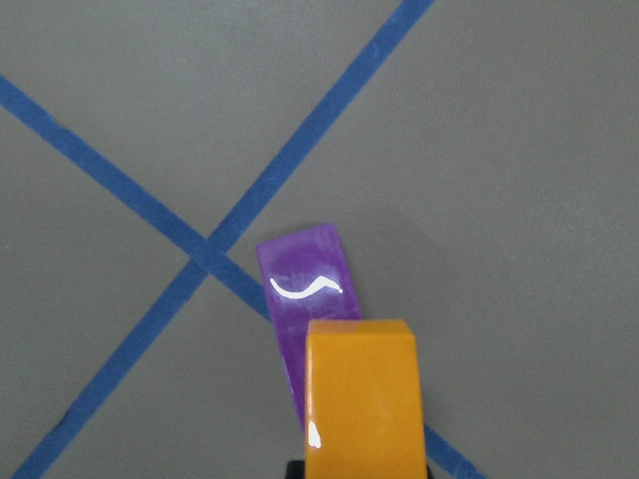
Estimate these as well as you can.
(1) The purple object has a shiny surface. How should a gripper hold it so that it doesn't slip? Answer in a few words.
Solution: Firmly, with even pressure
(2) I'd like the distance from the camera to the purple brick at 304,278. Report lengths in inches.
Solution: Approx. 7.2 inches
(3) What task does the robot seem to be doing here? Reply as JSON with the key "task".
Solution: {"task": "picking up or placing blocks"}
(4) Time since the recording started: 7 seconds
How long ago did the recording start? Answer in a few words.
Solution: 7 seconds ago
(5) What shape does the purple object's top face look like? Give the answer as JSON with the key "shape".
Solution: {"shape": "rectangle"}
(6) nearer the camera? the orange trapezoid at 361,393 or point 495,80
Solution: The orange trapezoid at 361,393
